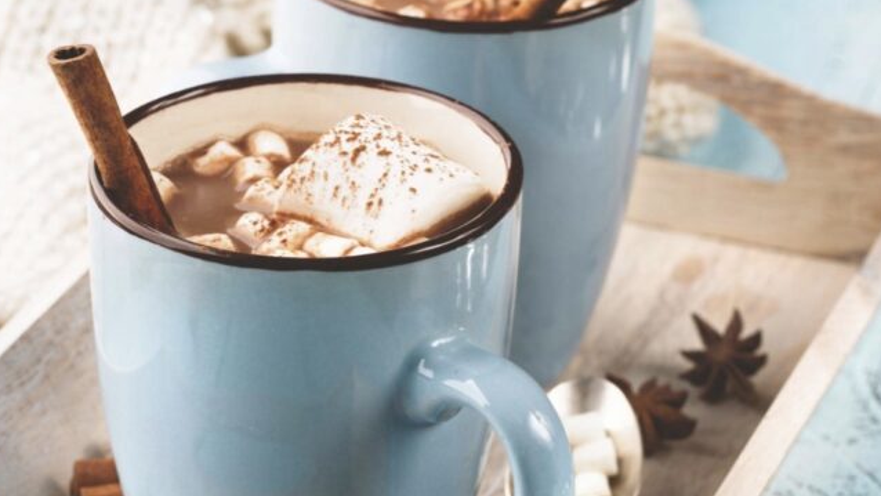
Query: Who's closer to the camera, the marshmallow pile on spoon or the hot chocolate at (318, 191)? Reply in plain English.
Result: Of the two, the marshmallow pile on spoon and the hot chocolate at (318, 191), the one nearest the camera is the hot chocolate.
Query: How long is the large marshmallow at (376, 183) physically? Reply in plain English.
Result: Taking its longest dimension, the large marshmallow at (376, 183) measures about 44 millimetres.
